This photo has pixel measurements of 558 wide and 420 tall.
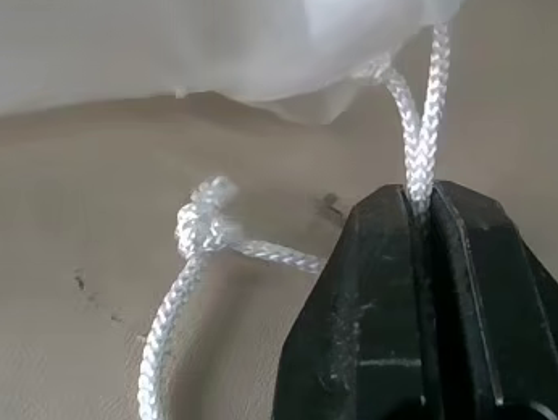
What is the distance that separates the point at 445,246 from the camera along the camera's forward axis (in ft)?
0.25

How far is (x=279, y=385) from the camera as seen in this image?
6.3 centimetres

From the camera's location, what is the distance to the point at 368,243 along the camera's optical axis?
74 millimetres

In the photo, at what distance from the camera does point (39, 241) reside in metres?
0.12

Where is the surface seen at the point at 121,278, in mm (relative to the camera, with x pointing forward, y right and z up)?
(111, -26, -11)

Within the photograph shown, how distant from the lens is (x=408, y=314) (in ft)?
0.21

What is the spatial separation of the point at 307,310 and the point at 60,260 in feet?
0.20

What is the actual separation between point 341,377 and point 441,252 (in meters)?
0.02

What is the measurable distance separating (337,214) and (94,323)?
0.04 metres

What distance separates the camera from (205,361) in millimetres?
101

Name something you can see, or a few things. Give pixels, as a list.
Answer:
- white cord [423,121]

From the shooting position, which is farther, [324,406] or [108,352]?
[108,352]

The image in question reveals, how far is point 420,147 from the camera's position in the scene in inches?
3.70

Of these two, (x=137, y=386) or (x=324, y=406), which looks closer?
(x=324, y=406)

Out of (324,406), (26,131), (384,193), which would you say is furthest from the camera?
(26,131)

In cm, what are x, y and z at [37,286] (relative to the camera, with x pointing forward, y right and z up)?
(11.1, -3.9, -1.2)

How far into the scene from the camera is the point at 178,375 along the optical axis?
0.10 metres
